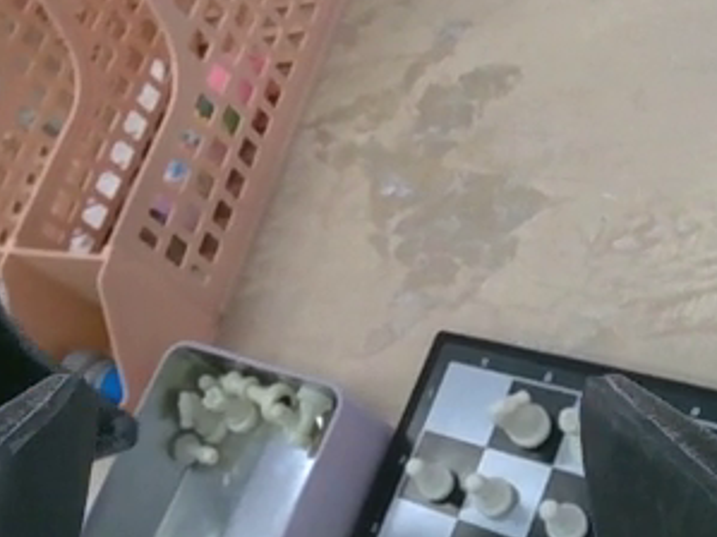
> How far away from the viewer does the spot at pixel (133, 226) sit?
52 centimetres
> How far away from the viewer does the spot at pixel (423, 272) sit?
52 centimetres
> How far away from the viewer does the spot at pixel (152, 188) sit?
53 centimetres
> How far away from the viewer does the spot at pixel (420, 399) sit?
46 centimetres
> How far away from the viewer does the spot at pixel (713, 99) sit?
48 centimetres
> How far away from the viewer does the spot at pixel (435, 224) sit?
53 centimetres
